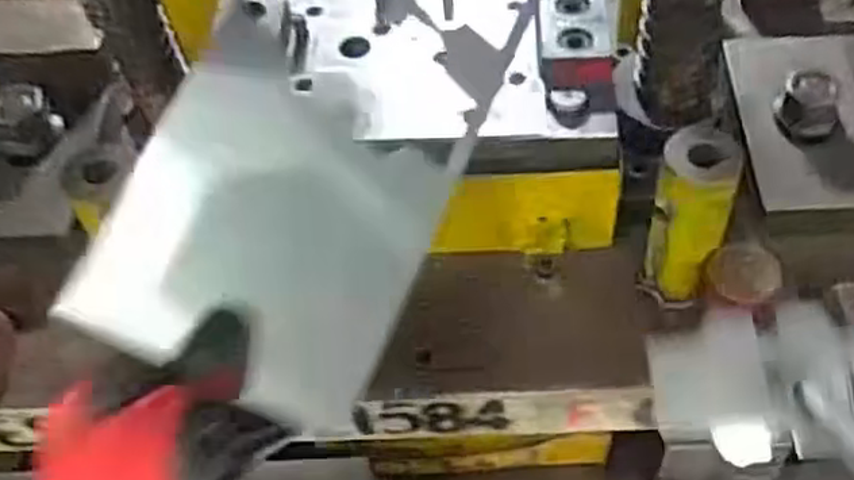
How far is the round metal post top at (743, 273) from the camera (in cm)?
46.5
